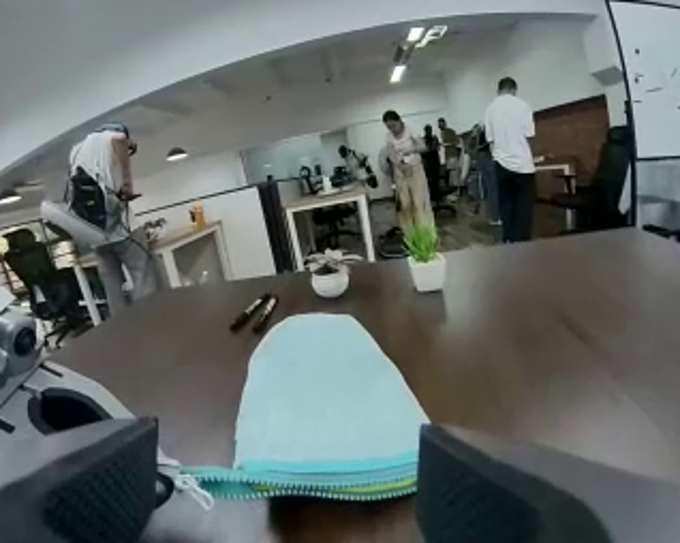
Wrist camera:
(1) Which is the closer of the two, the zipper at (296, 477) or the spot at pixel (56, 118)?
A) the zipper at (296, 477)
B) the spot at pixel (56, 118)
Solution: A
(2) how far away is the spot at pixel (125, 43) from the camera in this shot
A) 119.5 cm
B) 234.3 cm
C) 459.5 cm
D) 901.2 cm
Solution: B
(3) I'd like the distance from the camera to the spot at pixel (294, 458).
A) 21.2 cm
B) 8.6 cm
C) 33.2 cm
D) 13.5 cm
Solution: A
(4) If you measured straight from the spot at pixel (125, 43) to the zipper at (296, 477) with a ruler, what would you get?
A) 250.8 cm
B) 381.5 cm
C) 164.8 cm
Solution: B
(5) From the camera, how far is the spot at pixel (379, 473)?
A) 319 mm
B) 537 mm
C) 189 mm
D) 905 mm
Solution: C
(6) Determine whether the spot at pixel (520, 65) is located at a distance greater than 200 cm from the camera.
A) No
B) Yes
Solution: B
